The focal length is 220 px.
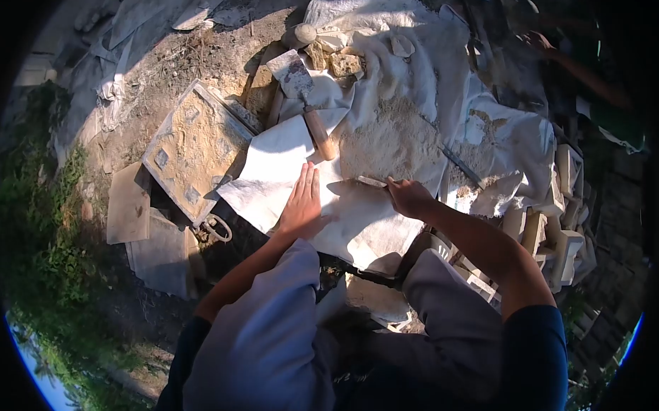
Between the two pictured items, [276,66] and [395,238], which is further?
[395,238]

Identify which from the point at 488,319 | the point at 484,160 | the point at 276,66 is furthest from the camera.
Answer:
the point at 484,160

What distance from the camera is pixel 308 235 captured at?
0.47 meters

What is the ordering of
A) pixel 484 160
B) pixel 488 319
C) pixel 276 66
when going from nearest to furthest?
pixel 488 319 → pixel 276 66 → pixel 484 160

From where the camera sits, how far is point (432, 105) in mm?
497

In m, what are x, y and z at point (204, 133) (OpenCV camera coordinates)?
(-0.251, -0.147, 0.370)

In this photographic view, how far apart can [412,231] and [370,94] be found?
37.2 centimetres

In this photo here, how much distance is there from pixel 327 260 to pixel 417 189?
28.8 cm

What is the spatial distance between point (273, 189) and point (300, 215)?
0.08 metres

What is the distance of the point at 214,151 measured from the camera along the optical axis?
14.96 inches

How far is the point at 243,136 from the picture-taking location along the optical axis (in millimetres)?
378

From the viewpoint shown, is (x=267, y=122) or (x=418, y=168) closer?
(x=267, y=122)

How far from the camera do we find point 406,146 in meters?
0.52

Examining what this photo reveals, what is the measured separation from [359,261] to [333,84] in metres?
0.45

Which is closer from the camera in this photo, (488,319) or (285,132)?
(488,319)

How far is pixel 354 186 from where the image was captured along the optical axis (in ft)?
1.79

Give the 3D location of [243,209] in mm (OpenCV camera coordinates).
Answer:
(-182, 9, 437)

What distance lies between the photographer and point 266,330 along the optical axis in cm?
16.9

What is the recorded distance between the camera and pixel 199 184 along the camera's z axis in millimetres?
394

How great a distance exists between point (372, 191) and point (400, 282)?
274mm

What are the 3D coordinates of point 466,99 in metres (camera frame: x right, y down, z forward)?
(0.389, -0.300, 0.474)

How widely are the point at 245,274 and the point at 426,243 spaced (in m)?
0.47

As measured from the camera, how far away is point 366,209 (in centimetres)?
56.1
